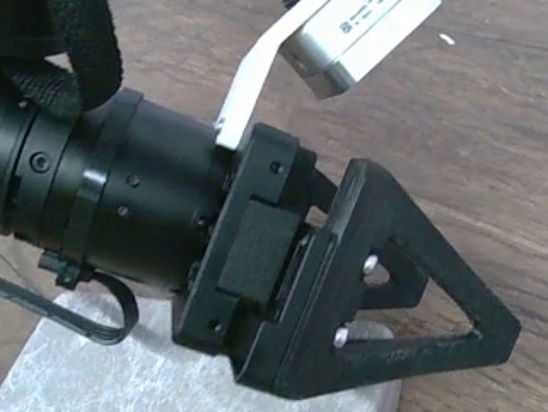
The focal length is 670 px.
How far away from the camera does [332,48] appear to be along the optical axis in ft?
0.657

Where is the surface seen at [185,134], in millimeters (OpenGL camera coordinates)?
(-26, 21, -200)

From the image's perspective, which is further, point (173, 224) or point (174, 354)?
point (174, 354)

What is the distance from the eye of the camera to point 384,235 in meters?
0.176

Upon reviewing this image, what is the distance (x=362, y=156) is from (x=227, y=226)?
0.685ft

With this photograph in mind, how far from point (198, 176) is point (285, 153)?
31 mm

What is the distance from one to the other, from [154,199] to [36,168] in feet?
0.108

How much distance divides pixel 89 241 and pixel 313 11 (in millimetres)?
93

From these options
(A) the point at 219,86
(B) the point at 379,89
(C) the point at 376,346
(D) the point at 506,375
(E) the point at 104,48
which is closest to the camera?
(E) the point at 104,48

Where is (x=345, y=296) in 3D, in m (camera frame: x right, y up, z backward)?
(0.019, -0.024, -0.174)

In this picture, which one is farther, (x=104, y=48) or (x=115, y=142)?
(x=115, y=142)

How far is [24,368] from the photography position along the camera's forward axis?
280 mm

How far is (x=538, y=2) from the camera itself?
432 millimetres

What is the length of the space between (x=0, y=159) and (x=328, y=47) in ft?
0.321

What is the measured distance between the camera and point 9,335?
346mm

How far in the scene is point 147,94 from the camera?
481 mm

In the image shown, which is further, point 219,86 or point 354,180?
point 219,86

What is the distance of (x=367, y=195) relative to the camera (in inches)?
6.74

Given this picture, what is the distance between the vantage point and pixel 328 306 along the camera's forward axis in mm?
173

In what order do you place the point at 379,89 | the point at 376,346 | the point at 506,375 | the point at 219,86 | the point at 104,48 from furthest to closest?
the point at 219,86 > the point at 379,89 > the point at 506,375 > the point at 376,346 > the point at 104,48

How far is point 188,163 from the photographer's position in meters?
0.195

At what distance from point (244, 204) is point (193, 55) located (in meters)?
0.349

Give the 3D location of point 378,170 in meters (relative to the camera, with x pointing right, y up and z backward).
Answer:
(0.027, 0.009, -0.173)
